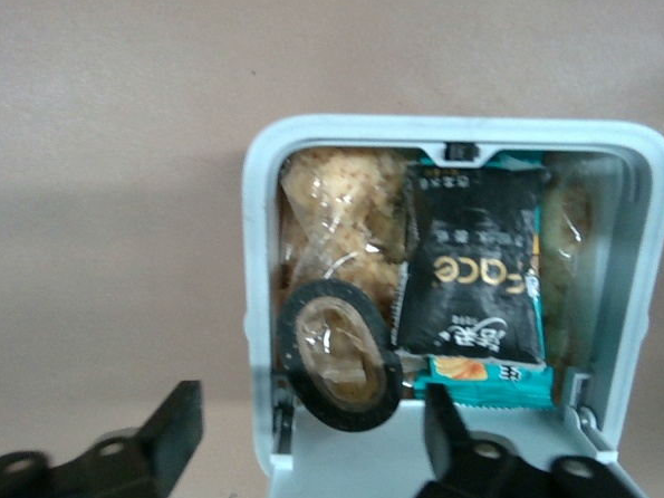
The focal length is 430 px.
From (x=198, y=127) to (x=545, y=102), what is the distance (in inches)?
8.14

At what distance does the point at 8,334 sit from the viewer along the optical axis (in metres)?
0.28

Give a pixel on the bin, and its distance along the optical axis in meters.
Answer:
(259, 202), 0.148 meters

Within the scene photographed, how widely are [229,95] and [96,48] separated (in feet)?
0.26

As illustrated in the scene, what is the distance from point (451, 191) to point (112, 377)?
0.847ft

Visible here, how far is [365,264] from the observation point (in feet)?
0.55

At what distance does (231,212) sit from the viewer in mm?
268

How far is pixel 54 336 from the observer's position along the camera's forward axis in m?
0.28

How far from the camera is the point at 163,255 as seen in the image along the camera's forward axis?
0.897 ft

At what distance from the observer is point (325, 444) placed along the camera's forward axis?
0.569ft

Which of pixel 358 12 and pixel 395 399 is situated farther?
pixel 358 12

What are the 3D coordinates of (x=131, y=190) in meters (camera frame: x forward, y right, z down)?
(0.264, -0.122, -0.036)

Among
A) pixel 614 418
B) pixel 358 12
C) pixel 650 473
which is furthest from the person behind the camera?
pixel 650 473

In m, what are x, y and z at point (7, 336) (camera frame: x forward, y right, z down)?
(0.285, -0.213, 0.058)

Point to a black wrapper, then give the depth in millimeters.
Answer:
(470, 274), 159 millimeters

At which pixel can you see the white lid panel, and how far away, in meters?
(358, 482), 0.162 meters

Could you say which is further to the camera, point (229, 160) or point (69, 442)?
point (69, 442)

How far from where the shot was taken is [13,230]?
26.9 cm

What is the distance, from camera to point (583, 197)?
0.17m

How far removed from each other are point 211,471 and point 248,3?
12.07 inches

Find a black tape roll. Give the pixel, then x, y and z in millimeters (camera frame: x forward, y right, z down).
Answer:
[342,360], at (167, 4, 43)
